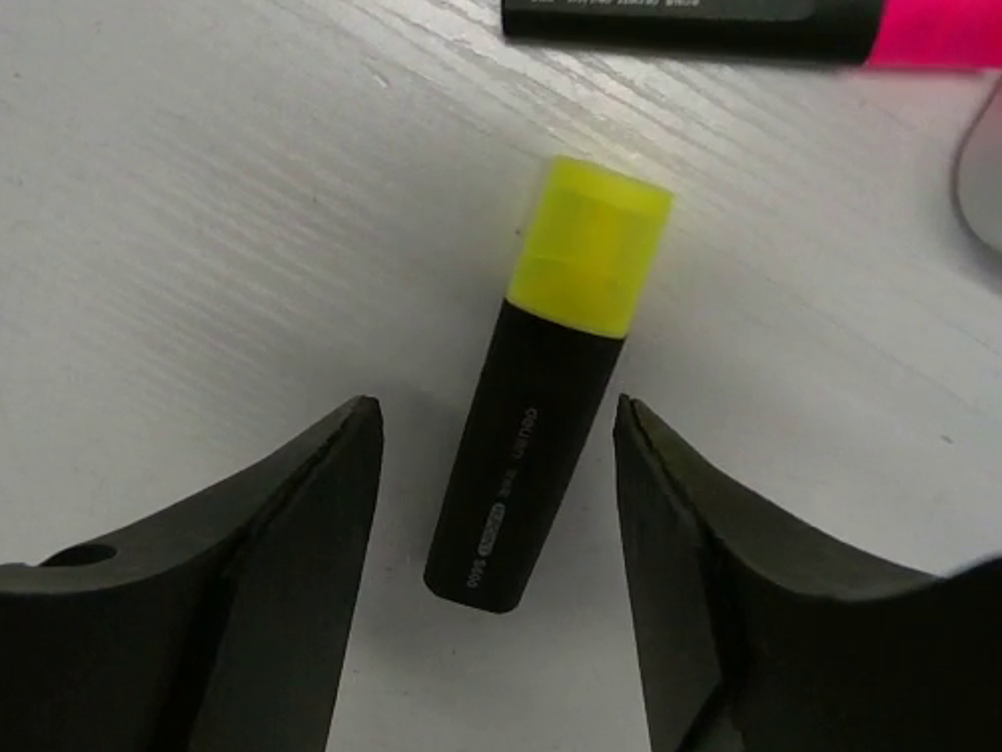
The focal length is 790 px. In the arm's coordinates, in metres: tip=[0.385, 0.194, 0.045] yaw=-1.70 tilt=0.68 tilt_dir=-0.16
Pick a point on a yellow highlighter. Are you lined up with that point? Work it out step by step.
Yellow highlighter: pixel (597, 224)
Spot straight below the gripper: (497, 392)
Offset right in the picture: about 0.020 m
Offset up in the picture: about 0.036 m
Picture right, in the arm's axes = (cos(yaw), sin(yaw)) = (cos(-1.70), sin(-1.70)) = (-0.129, -0.992)
Picture up, in the arm's axes = (-sin(yaw), cos(yaw)) = (0.992, -0.129)
Move = offset right * picture right + offset up * picture up = 0.020 * (-0.129, -0.992) + 0.036 * (0.992, -0.129) = (0.033, -0.024) m
Target = tip + move = (0.385, 0.194) + (0.033, -0.024) = (0.418, 0.170) m
Length of the move = sqrt(0.033^2 + (-0.024)^2) = 0.041 m
Lined up (within 0.02 m)? 0.041 >= 0.02, so no
